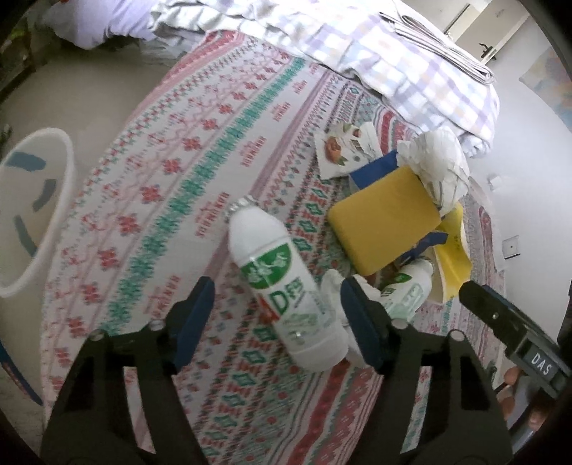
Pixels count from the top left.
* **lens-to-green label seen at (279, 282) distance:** 4.5 inches
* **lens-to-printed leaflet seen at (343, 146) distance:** 8.5 inches
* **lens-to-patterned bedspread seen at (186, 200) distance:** 5.8 inches
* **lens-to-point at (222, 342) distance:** 4.8 inches
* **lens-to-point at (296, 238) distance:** 6.4 inches
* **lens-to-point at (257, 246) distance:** 4.7 inches
